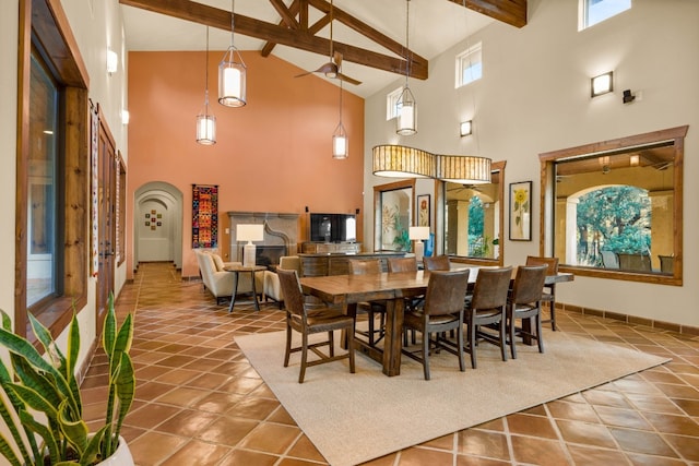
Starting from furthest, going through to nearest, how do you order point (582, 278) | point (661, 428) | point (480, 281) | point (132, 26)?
point (132, 26), point (582, 278), point (480, 281), point (661, 428)

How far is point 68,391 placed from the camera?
3.94 ft

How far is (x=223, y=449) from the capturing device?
6.68 ft

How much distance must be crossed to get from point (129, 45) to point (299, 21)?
3881 mm

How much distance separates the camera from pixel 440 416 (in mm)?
2381

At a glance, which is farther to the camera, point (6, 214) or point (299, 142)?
point (299, 142)

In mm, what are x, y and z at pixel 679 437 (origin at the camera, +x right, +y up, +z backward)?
(1926, -1191, -2195)

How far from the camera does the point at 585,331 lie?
4473 millimetres

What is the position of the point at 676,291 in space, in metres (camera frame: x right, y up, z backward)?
(3.87, -0.70, -4.45)

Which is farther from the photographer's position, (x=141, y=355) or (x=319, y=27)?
(x=319, y=27)

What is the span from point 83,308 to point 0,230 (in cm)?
174

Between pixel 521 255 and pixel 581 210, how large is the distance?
1.15 m

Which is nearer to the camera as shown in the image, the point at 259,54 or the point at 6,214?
the point at 6,214

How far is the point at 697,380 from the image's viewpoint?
302 centimetres

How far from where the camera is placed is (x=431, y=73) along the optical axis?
8.45 m

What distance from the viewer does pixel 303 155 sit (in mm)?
10297

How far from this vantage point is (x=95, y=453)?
4.05ft

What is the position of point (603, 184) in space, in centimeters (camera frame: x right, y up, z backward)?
(370, 70, -548)

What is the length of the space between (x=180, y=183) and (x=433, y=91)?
6.23m

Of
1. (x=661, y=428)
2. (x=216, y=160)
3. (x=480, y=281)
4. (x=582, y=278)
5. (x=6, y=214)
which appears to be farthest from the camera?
(x=216, y=160)

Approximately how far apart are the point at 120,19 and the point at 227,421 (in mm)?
7112

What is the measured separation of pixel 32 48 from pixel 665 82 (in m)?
6.14

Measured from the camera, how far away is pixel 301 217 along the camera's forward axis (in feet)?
33.8
